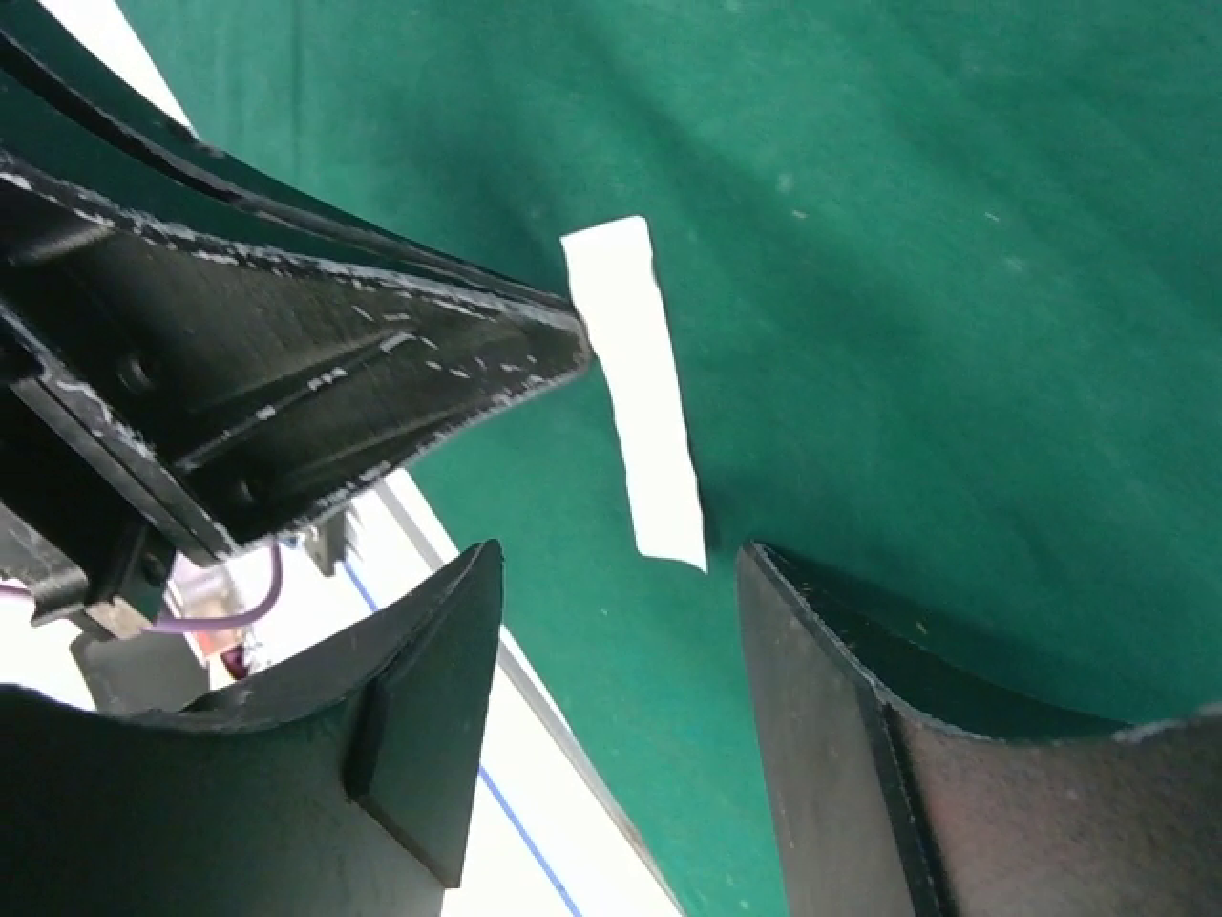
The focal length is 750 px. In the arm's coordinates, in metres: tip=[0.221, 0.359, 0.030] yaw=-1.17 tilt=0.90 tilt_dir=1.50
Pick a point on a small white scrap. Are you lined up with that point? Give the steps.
Small white scrap: at (617, 297)
Going straight down, the gripper lands at: (682, 527)
Offset right in the image: about -0.019 m
Offset up in the image: about 0.046 m
Image right, in the arm's axes = (cos(yaw), sin(yaw)) = (cos(-1.17), sin(-1.17)) = (0.390, -0.921)
Image up, in the arm's axes = (-sin(yaw), cos(yaw)) = (0.921, 0.390)
Move = offset right * image right + offset up * image up = -0.019 * (0.390, -0.921) + 0.046 * (0.921, 0.390) = (0.035, 0.035) m
Target = tip + move = (0.221, 0.359) + (0.035, 0.035) = (0.256, 0.394) m
Length of the move = sqrt(0.035^2 + 0.035^2) = 0.049 m
Lined up (within 0.02 m)? 0.049 >= 0.02, so no
